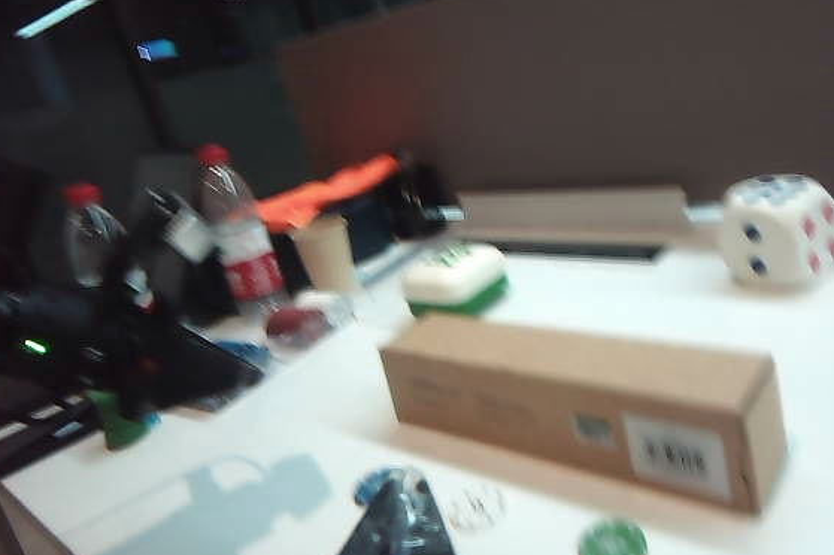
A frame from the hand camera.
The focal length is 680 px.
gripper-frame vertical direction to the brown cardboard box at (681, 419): down
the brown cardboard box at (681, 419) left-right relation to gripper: right
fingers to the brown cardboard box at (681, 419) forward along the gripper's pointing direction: 210 mm
